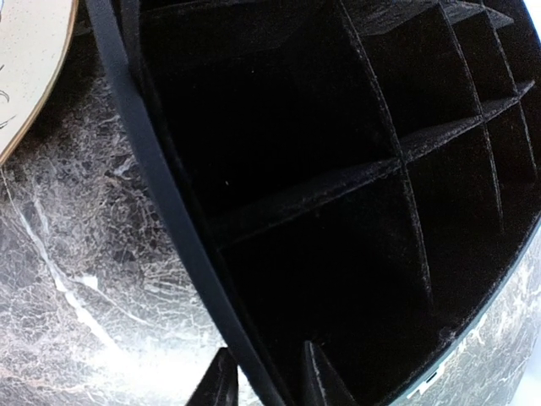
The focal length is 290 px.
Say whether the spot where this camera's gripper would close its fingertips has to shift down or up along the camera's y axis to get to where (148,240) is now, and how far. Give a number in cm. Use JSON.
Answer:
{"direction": "up", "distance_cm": 3.5}

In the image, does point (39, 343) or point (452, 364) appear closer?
point (39, 343)

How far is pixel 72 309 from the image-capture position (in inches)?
4.42

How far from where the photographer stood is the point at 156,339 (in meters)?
0.128

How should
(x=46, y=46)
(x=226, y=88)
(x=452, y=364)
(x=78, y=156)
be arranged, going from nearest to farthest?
(x=46, y=46) → (x=78, y=156) → (x=226, y=88) → (x=452, y=364)

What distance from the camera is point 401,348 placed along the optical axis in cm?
10.8

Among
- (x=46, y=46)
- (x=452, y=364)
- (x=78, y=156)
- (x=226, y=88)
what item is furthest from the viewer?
(x=452, y=364)

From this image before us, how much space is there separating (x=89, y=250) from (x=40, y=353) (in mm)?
66

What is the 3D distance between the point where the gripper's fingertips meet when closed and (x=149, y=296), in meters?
0.067

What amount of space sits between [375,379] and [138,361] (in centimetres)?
11.3

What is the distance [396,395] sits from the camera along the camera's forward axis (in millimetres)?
90

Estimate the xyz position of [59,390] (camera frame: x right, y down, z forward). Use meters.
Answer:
(-0.110, 0.101, 0.107)

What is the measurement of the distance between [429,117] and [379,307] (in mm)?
113

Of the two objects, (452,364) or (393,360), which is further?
(452,364)

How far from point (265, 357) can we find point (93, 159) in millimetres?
108

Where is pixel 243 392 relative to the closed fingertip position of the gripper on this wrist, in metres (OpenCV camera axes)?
(-0.014, 0.059, 0.055)

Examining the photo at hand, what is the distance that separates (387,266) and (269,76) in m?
0.110

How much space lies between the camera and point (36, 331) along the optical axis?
0.343 ft

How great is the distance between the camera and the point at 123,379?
12.1cm

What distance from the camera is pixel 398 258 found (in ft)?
0.409

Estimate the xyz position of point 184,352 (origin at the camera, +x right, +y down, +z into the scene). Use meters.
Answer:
(-0.041, 0.076, 0.133)

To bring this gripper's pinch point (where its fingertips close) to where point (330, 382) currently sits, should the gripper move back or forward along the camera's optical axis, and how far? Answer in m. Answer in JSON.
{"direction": "back", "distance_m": 0.028}

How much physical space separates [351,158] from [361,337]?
0.081 metres

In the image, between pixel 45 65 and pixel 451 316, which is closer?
pixel 45 65

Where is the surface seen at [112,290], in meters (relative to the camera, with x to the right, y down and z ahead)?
(-0.071, 0.041, 0.120)

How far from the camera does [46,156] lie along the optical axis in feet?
0.349

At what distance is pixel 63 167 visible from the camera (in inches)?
4.33
